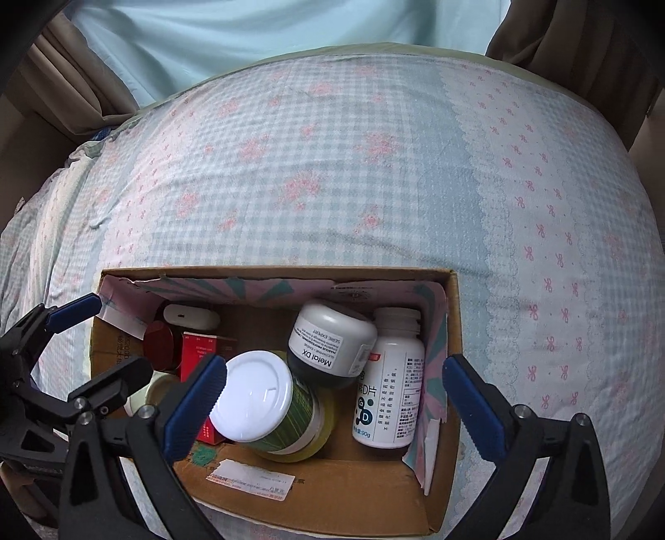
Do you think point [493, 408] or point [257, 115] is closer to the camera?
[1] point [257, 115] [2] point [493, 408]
2

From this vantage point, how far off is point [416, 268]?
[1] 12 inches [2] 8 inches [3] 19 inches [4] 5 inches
4

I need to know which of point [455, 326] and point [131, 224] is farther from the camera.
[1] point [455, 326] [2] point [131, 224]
2

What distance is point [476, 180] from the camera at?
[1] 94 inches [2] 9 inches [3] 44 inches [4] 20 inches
2

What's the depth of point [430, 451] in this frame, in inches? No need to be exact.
5 inches

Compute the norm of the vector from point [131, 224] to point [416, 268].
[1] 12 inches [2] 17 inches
2

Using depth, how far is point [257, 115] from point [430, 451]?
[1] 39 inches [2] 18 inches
2

